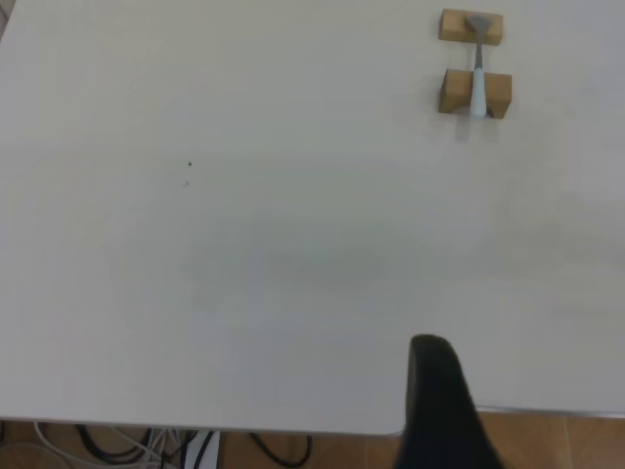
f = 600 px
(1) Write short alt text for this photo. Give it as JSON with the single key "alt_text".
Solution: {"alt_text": "A small utensil rests across two wooden blocks on a mostly bare white table, with a dark gripper finger at the bottom edge."}
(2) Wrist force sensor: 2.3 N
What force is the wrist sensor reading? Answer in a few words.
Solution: 2.3 N
(3) What's the depth to the point at x=288, y=355 (cm)?
Solution: 48.3 centimeters
(4) Depth of the blue spoon at x=478, y=79 from the viewer (cm)?
Solution: 54.7 centimeters
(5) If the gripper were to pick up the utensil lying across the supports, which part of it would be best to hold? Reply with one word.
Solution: Handle
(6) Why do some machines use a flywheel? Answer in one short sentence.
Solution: A flywheel stores rotational energy and helps keep the machine's speed steady.
(7) At what distance from the camera does the point at x=380, y=150 appear (cm)?
Solution: 56.6 centimeters
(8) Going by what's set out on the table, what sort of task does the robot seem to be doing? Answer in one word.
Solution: Grasping
